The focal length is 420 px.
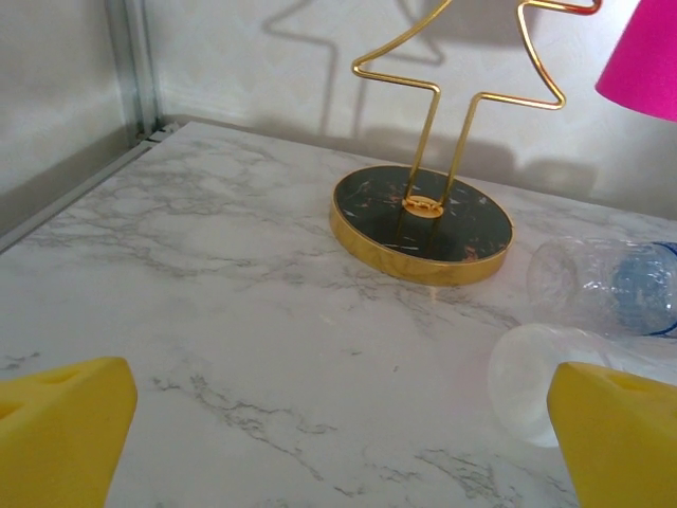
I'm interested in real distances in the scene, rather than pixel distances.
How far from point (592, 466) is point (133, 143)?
1.764 ft

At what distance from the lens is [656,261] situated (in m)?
0.27

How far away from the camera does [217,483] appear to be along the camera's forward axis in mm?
180

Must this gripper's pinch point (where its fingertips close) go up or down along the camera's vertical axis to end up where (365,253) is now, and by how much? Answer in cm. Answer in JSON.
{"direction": "up", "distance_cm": 2.9}

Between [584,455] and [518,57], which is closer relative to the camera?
[584,455]

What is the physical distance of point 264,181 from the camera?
0.39 meters

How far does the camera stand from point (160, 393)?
0.687ft

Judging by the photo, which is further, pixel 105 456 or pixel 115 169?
pixel 115 169

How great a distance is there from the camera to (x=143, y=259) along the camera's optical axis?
11.25 inches

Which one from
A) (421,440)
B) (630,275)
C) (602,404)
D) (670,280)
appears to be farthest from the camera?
(630,275)

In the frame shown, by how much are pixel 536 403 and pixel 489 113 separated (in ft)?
1.13

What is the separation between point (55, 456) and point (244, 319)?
0.606 ft

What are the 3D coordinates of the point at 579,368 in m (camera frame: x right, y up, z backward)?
(0.050, -0.024, -0.086)

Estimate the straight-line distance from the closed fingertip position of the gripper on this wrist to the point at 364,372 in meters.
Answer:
0.15

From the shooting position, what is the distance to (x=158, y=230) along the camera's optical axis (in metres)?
0.32

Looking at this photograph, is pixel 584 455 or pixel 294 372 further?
pixel 294 372

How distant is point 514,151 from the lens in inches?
18.10

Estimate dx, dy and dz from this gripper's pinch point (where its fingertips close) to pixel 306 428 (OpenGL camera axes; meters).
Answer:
(-0.016, -0.058, -0.110)

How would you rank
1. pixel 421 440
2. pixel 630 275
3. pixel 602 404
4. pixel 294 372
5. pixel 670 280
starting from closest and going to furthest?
pixel 602 404 → pixel 421 440 → pixel 294 372 → pixel 670 280 → pixel 630 275

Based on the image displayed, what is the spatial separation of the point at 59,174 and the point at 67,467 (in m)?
0.42

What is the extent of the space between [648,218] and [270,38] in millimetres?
448

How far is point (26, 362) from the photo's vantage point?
0.700 ft

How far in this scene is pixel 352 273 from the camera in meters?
0.30

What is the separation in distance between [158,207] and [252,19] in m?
0.23

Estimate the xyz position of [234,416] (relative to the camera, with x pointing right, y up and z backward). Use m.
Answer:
(-0.051, -0.082, -0.205)

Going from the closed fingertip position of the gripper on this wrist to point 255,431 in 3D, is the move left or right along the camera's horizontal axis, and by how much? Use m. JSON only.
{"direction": "left", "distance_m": 0.041}

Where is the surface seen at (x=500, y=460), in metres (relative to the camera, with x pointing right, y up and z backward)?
(0.081, -0.104, -0.204)
